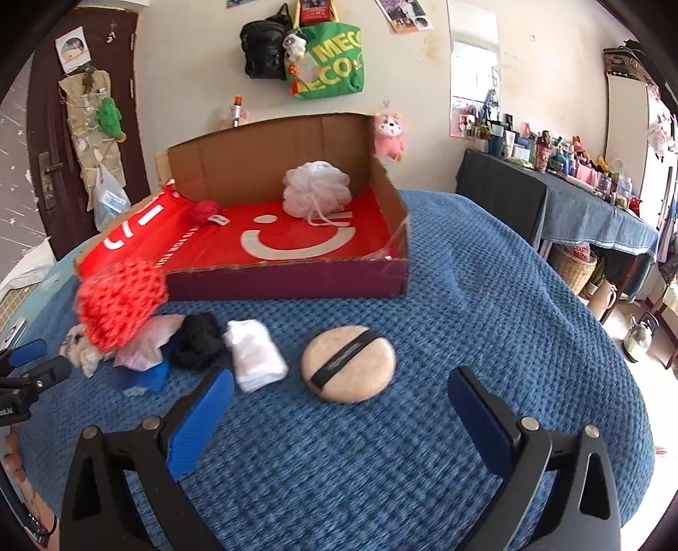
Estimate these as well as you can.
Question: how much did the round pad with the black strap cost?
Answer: i can't tell what the pad cost from a photo.

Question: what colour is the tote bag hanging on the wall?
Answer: green with yellow lettering

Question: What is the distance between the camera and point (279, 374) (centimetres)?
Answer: approximately 14.3 cm

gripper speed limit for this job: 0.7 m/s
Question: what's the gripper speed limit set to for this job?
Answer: 0.7 m/s

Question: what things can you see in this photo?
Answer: there's an open cardboard box, some mesh puffs, a round tan pad, a few bunched-up soft items, a hanging tote bag, a door and a cluttered side table.

